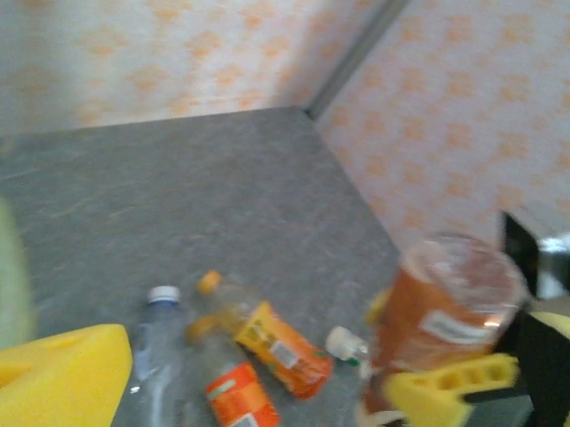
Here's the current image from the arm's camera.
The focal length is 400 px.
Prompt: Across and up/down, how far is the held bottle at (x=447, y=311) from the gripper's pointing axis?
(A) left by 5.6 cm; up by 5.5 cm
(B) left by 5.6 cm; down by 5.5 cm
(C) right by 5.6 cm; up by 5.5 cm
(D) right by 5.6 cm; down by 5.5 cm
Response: (D)

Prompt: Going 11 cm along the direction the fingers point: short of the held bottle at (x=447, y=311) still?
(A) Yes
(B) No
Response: (B)

